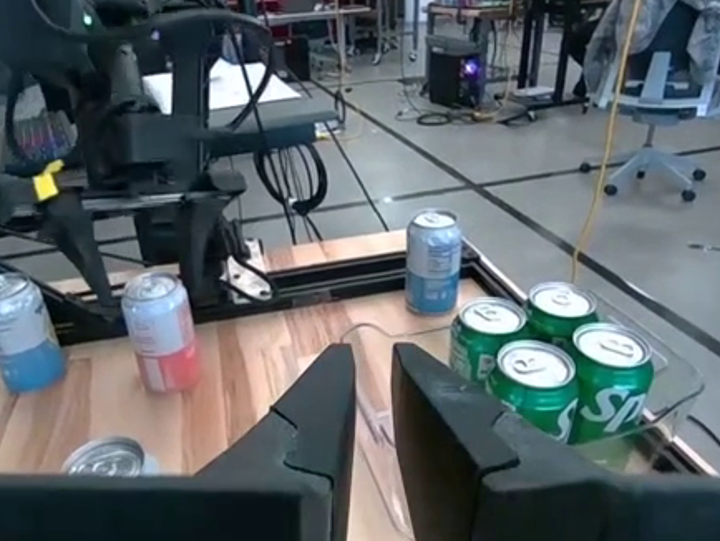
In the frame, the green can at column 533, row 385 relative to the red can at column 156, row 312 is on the right.
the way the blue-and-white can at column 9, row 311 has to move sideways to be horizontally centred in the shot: right.
